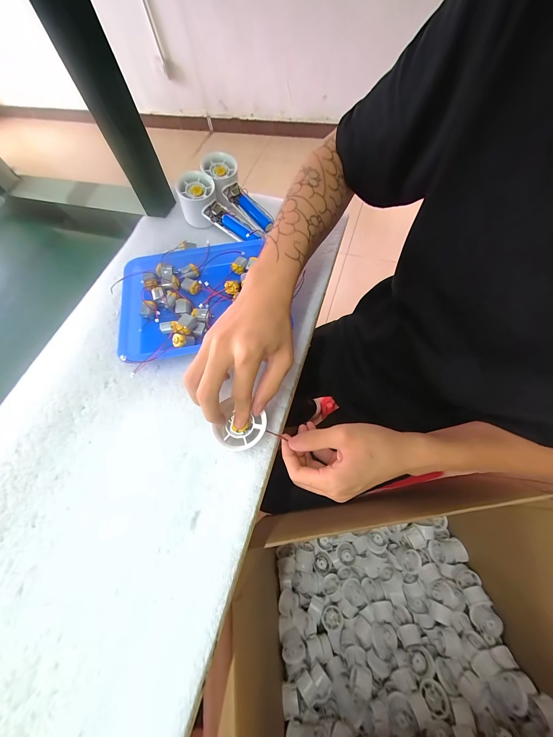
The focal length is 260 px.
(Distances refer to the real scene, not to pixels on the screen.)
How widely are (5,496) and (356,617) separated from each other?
2.839 ft

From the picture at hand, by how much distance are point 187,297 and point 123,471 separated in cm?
24.0

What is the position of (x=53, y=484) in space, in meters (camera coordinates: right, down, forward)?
(-0.241, 0.126, 0.283)

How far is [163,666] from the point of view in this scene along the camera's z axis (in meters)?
0.225

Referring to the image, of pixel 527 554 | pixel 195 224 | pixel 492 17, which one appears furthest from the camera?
pixel 527 554

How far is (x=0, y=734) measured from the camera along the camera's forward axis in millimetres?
209

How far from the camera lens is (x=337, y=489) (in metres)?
0.251

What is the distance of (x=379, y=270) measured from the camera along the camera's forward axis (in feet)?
4.597

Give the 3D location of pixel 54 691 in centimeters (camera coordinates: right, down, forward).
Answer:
(-18.5, 27.0, 21.9)

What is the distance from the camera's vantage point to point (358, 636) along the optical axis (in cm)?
69.9

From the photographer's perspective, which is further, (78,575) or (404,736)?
(404,736)

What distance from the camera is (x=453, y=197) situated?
0.254 metres

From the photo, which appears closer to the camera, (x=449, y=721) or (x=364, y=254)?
(x=449, y=721)

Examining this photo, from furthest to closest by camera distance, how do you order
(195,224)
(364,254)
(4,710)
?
(364,254) → (195,224) → (4,710)

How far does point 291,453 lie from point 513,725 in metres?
0.822

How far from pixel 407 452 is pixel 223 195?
1.534 feet

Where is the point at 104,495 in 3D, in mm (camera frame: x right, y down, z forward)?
(-182, 134, 277)

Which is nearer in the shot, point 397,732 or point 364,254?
point 397,732

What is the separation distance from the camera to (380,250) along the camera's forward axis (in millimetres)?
1330

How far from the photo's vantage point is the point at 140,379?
1.085 ft

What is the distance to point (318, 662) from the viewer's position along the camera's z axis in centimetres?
66.3

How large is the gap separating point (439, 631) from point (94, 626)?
809 millimetres

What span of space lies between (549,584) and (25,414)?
2.950 ft
